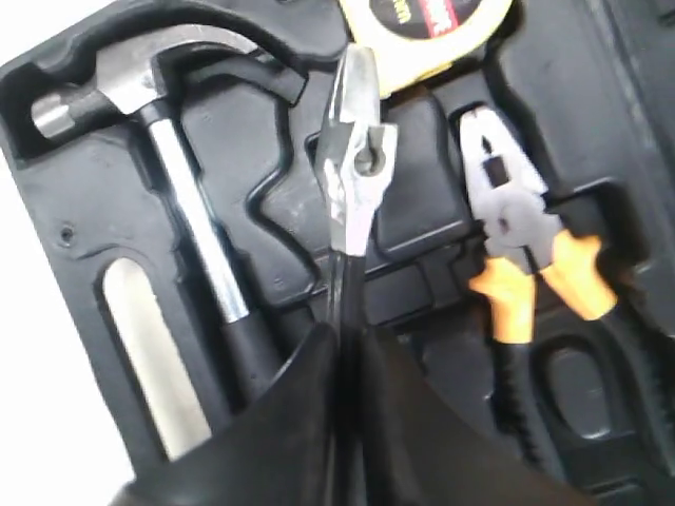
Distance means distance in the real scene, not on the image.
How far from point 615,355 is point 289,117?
145 mm

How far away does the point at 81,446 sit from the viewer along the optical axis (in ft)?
0.736

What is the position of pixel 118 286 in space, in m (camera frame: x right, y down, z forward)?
(-0.084, 0.021, 0.202)

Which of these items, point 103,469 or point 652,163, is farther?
point 103,469

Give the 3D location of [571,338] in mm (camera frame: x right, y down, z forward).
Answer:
(85, 38, 189)

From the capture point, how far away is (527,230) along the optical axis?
181 mm

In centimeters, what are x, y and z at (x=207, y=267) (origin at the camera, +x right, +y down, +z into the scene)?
(-4.9, 1.3, 19.7)

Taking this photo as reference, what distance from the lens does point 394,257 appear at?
0.602 feet

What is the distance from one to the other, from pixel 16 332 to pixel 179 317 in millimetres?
89

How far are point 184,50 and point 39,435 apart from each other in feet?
0.574

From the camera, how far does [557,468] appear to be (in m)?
0.186

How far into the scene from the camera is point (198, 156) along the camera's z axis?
0.633 feet

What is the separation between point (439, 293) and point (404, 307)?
0.047 feet

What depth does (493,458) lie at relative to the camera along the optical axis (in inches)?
2.62

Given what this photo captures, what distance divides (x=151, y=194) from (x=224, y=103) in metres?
0.043

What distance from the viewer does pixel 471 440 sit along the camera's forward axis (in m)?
0.072

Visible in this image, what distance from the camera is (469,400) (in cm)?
18.1

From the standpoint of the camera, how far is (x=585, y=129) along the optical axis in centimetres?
16.6

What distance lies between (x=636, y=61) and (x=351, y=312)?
127 millimetres
